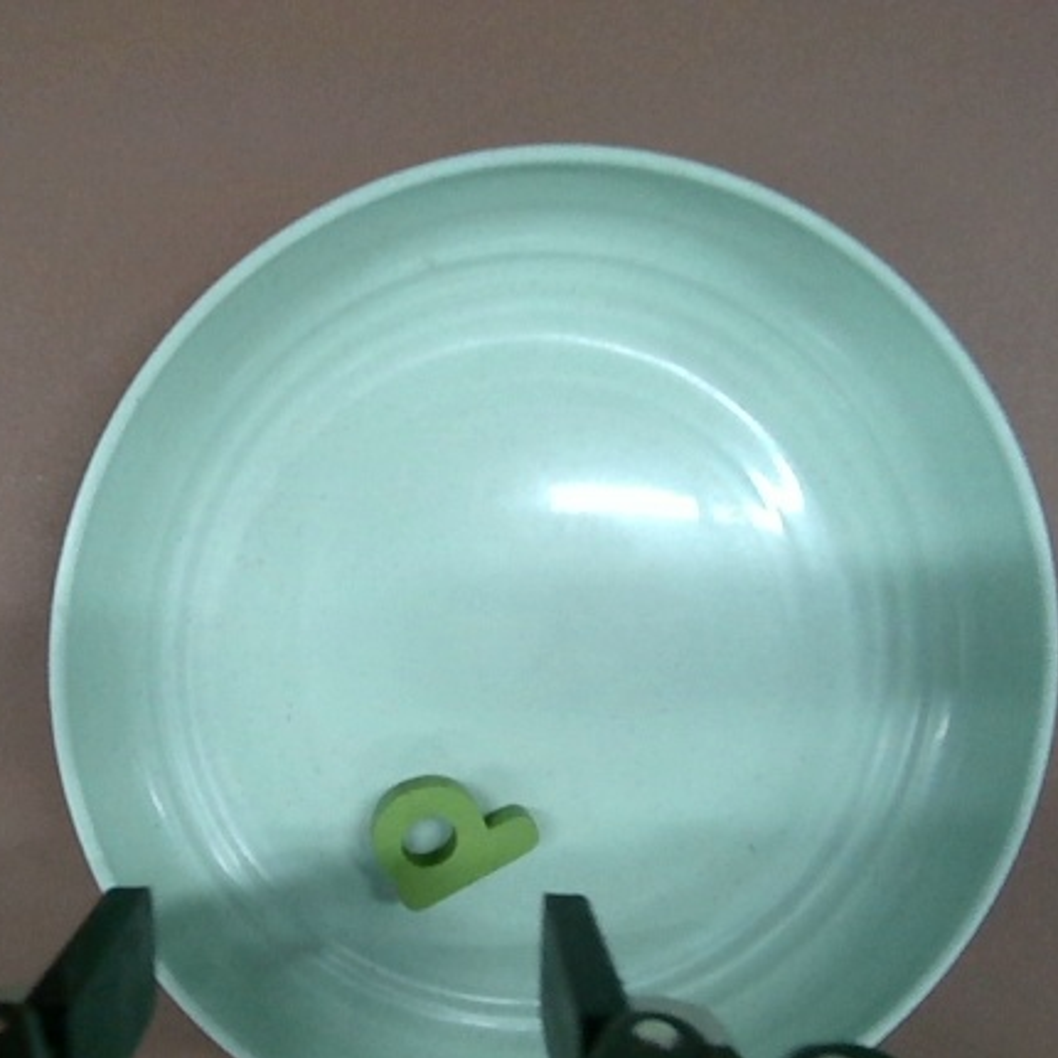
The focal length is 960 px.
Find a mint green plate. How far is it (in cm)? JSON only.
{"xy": [596, 444], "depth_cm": 20.1}
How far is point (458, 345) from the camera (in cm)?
19.5
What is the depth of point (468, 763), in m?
0.202
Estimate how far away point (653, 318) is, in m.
0.197
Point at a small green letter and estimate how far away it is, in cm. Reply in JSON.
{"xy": [449, 842], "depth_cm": 20.0}
